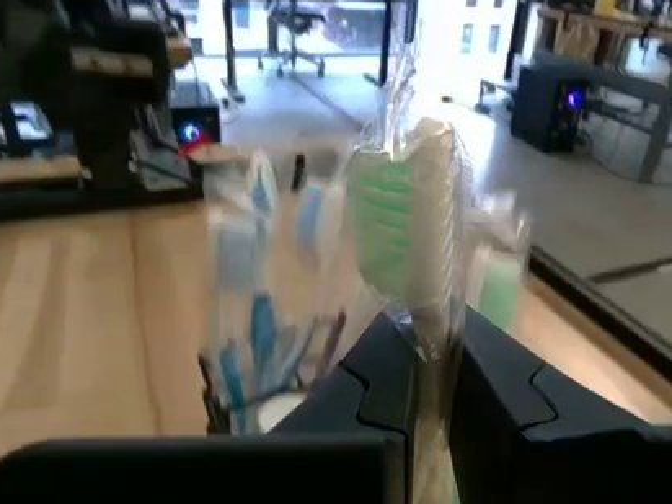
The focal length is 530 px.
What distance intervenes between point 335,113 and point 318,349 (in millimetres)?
3356

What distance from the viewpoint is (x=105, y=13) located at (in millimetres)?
357

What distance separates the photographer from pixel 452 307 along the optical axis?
0.288ft

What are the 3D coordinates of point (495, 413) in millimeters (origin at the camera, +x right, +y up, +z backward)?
(20, -21, -67)

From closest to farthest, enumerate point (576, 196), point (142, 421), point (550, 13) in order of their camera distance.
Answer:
1. point (142, 421)
2. point (576, 196)
3. point (550, 13)

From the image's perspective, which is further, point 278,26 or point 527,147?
point 278,26

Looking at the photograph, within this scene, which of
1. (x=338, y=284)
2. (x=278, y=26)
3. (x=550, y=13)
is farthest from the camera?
(x=278, y=26)

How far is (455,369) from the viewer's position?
8.4cm

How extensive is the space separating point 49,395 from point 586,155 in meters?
3.311

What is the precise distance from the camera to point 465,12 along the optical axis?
172.50 inches

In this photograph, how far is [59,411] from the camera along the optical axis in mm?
351

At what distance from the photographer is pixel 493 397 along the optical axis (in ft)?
0.221

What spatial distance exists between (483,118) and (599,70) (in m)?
0.909

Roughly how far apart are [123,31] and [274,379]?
0.265 m

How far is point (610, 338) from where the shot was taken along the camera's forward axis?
0.420 metres

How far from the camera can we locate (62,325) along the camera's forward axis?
423 millimetres

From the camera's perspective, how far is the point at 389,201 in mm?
89

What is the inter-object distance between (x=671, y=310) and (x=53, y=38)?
207.4cm

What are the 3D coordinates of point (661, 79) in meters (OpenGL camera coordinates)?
(1.896, 1.006, -2.885)

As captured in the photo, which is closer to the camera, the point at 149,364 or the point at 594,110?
the point at 149,364

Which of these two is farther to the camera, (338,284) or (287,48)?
(287,48)

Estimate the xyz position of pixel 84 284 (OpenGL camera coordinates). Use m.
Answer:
(-0.212, -0.027, -0.471)
